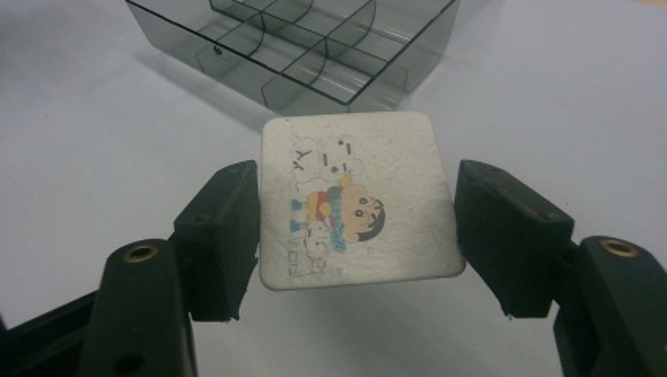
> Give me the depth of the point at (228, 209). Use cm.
7.2 cm
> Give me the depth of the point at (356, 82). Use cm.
23.1 cm
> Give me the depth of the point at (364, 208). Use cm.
9.1 cm
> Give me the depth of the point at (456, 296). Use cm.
15.2 cm
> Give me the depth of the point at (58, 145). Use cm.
21.6 cm
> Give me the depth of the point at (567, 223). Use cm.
6.7 cm
